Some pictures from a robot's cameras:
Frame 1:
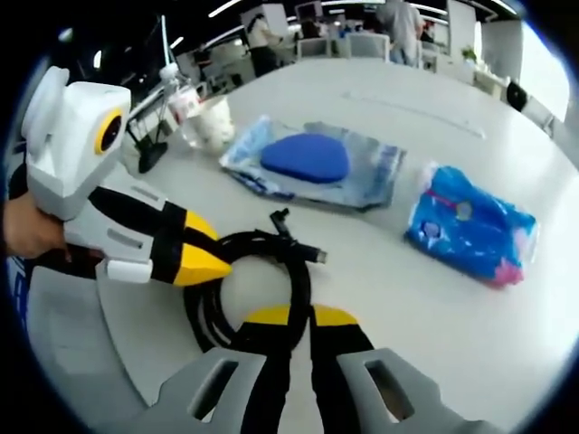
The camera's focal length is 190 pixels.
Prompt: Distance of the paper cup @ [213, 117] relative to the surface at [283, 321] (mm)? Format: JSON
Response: {"answer_mm": 252}

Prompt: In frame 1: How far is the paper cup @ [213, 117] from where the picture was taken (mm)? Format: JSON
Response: {"answer_mm": 214}

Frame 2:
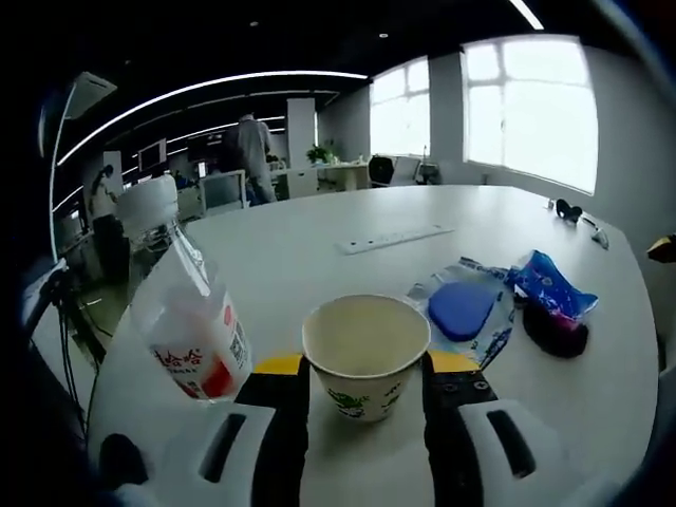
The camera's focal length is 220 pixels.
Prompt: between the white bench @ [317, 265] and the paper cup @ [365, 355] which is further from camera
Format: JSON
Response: {"answer": "white bench"}

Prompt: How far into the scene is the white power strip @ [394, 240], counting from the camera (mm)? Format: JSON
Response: {"answer_mm": 450}

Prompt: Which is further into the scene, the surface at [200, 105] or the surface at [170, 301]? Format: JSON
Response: {"answer": "surface at [200, 105]"}

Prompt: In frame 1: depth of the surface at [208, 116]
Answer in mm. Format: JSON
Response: {"answer_mm": 208}

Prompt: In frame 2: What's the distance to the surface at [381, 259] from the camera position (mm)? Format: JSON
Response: {"answer_mm": 376}

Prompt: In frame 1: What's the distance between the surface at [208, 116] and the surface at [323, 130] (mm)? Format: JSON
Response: {"answer_mm": 155}

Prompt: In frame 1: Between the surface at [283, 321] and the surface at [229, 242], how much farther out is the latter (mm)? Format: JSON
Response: {"answer_mm": 75}

